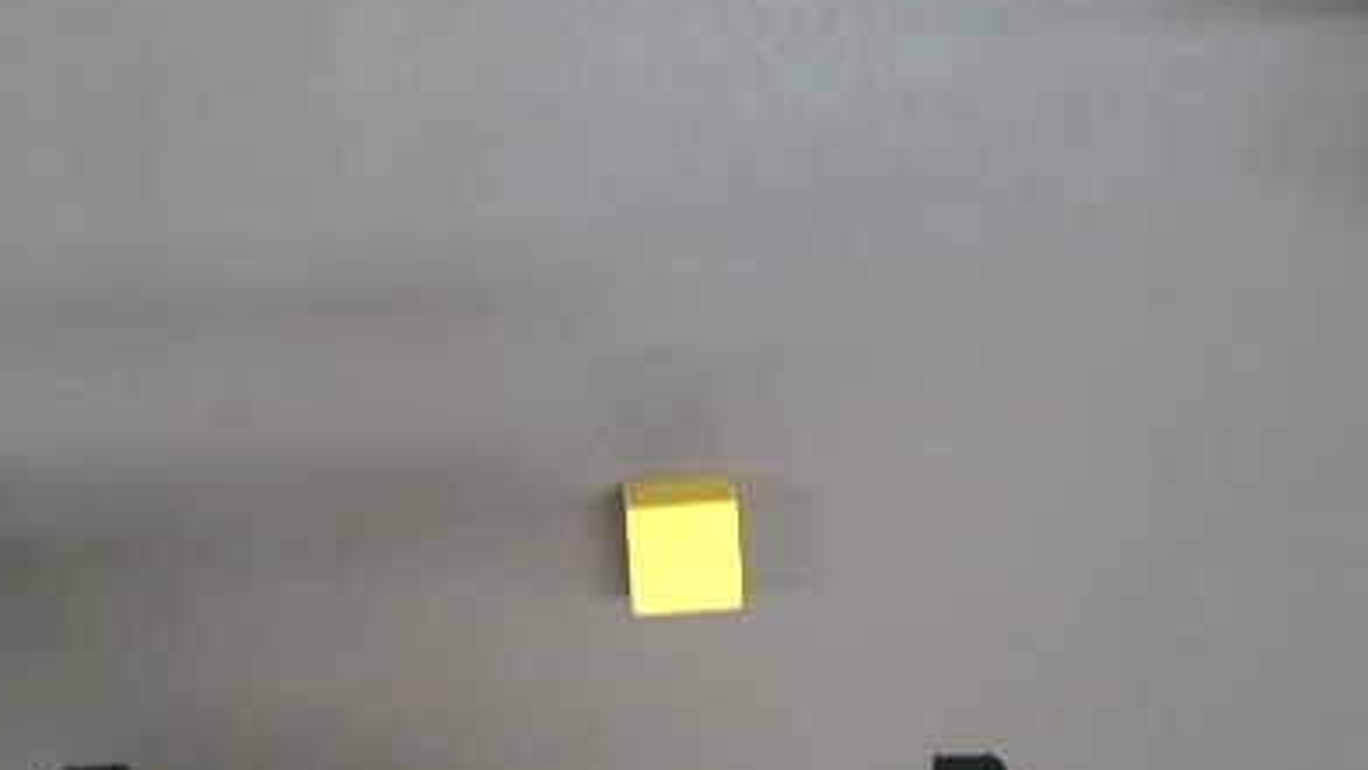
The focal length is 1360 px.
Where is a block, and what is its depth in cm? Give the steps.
Position in the image: (684, 547)
Edge pixels: (623, 550), (742, 543)
Apparent span = sqrt((742 - 623)**2 + (550 - 543)**2) = 119 px
True span ~ 5.3 cm
Depth = focal length * true span / apparent span = 1360 * 5.3 / 119 = 60.6 cm
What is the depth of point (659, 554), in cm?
60.1
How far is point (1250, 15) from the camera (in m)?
0.621
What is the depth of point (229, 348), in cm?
63.5
